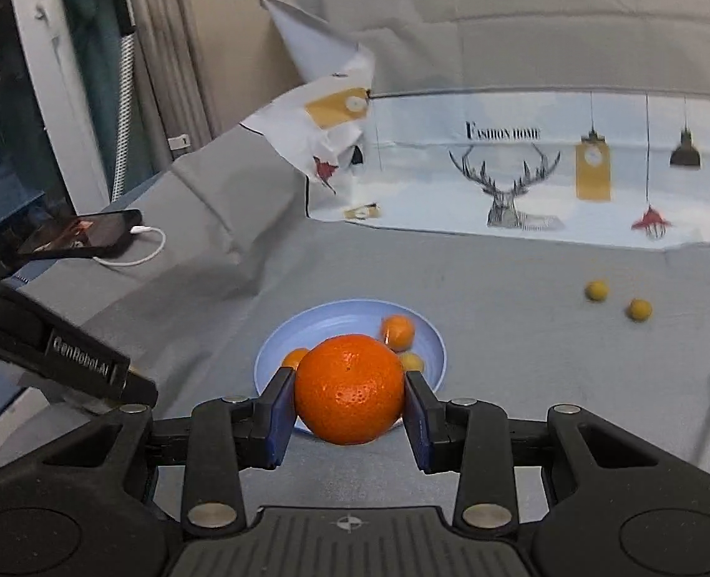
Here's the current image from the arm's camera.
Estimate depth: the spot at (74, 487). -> 2.3 in
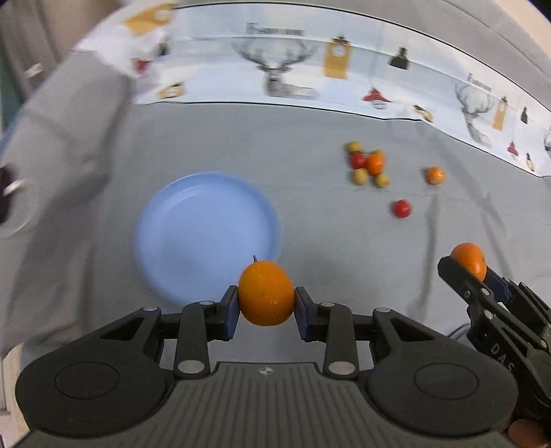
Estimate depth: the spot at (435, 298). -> 13.5 in
